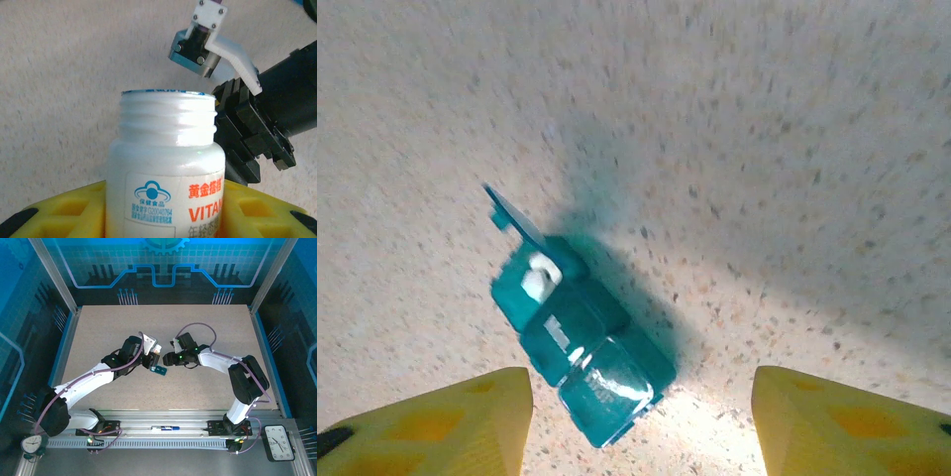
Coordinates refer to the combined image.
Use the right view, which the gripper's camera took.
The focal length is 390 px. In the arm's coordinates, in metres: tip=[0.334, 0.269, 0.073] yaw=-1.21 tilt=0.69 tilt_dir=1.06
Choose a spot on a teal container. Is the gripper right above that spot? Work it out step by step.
Teal container: pixel (580, 332)
Going straight down, the gripper lands at: (717, 338)
Gap right in the image ≈ -0.048 m
Gap up in the image ≈ 0.002 m
Image right, in the arm's axes = (cos(yaw), sin(yaw)) = (cos(-1.21), sin(-1.21)) = (0.353, -0.936)
Image up, in the arm's axes = (-sin(yaw), cos(yaw)) = (0.936, 0.353)
Move = gap right × image right + gap up × image up = -0.048 × (0.353, -0.936) + 0.002 × (0.936, 0.353) = (-0.015, 0.046) m
Target = tip + move = (0.334, 0.269) + (-0.015, 0.046) = (0.319, 0.315) m
Length of the move = √((-0.015)² + 0.046²) = 0.048 m
Lined up (within 0.02 m)? 0.048 ≥ 0.02, so no
